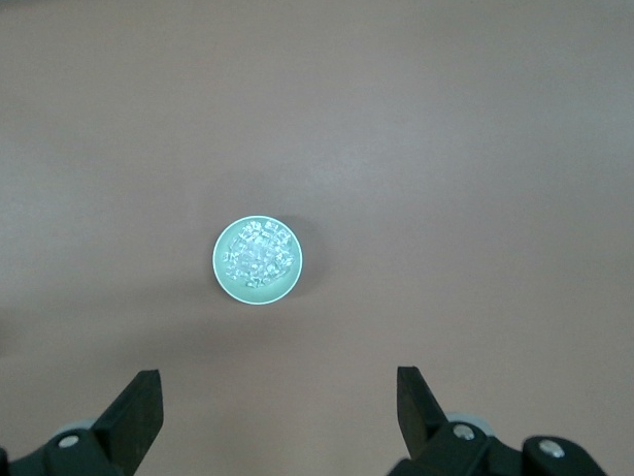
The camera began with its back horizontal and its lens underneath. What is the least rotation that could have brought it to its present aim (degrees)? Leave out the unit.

5

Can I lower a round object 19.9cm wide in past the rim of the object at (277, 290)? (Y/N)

N

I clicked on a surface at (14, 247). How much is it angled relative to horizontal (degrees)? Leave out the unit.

0

